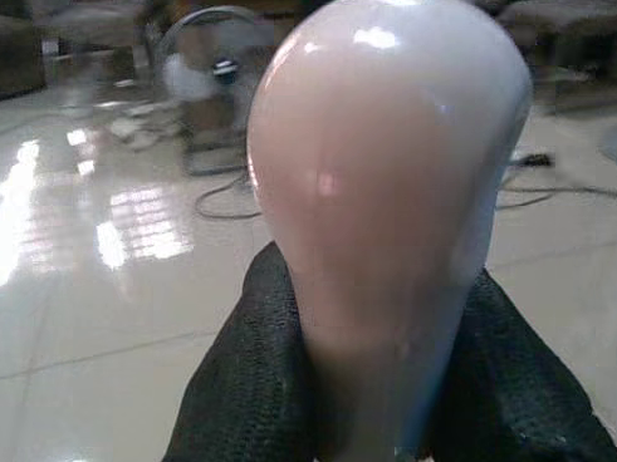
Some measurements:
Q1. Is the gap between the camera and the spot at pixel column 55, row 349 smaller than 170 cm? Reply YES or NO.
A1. YES

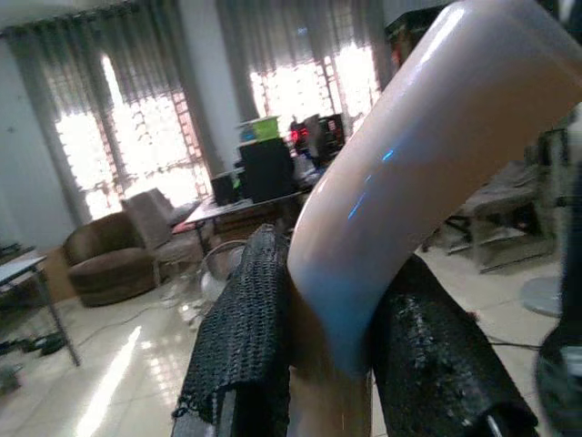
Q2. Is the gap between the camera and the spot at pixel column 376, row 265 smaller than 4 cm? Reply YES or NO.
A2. NO

